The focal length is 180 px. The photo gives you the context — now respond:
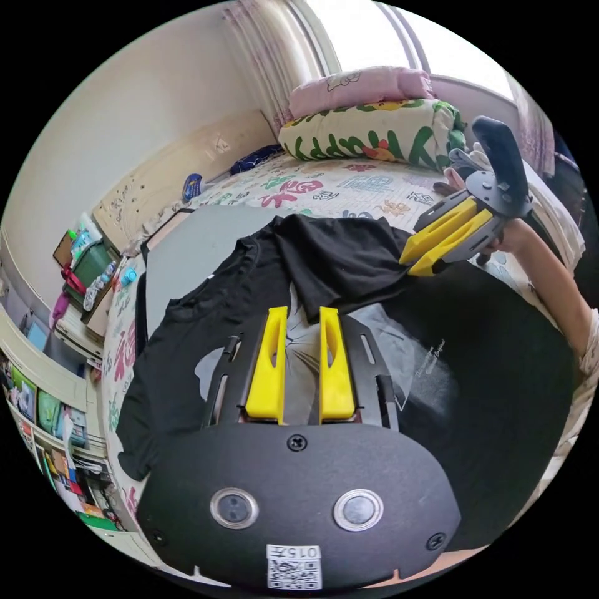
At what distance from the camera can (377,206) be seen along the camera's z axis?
420 millimetres

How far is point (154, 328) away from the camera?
40.2 centimetres

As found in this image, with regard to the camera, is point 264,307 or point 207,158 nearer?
point 264,307

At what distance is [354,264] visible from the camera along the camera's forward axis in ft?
0.94

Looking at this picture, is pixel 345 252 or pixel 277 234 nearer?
pixel 345 252

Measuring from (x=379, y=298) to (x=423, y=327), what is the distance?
0.259ft

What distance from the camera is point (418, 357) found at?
191 mm

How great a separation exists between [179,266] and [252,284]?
43.2 cm

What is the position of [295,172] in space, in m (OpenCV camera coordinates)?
(-0.034, -0.775, 0.864)

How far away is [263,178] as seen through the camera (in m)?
0.98

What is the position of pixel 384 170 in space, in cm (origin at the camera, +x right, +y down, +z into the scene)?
(37.7, -60.3, 60.3)

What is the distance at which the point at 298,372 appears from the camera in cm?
22.1

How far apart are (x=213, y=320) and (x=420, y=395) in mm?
370

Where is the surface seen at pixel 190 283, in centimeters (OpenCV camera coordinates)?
(-32.8, -6.1, 45.8)

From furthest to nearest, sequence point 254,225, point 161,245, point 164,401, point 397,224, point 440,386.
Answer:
point 161,245, point 254,225, point 397,224, point 164,401, point 440,386

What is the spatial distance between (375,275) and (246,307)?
0.783ft

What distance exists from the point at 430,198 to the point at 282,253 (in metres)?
0.49

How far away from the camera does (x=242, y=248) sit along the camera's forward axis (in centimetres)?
44.9

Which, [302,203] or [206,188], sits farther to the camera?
[206,188]

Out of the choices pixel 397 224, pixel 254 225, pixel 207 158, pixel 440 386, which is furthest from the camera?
pixel 207 158

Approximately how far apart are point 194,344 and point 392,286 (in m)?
0.38

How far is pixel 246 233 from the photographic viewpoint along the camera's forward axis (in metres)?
0.51

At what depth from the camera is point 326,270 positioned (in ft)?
1.00
